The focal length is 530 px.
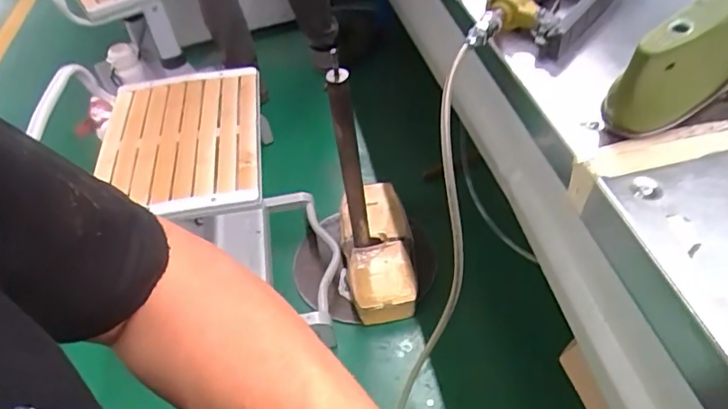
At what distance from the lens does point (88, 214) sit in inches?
10.27

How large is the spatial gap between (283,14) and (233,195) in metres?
1.422

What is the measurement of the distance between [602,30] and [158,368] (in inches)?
20.68

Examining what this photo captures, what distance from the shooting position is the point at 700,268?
1.133ft

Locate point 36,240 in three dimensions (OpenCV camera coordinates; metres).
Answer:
(-0.141, 0.015, 0.229)

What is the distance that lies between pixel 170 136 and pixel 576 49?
0.748m

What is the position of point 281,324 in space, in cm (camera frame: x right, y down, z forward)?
(-4.7, 6.9, 30.7)

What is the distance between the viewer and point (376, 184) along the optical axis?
132.4 centimetres

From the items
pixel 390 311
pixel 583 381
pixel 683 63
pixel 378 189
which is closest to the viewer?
pixel 683 63

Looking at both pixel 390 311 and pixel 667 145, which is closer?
pixel 667 145

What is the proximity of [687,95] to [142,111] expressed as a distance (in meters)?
0.971

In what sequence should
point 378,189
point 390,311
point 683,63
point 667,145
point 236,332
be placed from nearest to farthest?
point 236,332 < point 683,63 < point 667,145 < point 390,311 < point 378,189

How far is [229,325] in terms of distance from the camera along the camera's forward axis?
0.296m

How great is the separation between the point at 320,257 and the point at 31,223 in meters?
1.130

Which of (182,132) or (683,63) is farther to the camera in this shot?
(182,132)

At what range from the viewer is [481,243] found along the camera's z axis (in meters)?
1.276

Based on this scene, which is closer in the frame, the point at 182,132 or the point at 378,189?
the point at 182,132

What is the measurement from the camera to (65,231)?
24.6cm

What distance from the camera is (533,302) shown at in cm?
115.3

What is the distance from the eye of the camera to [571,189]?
443 mm

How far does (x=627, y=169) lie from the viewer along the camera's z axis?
419mm

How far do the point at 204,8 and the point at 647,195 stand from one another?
160.4 cm

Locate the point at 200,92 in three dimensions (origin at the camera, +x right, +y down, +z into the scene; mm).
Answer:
(-326, -224, 1063)
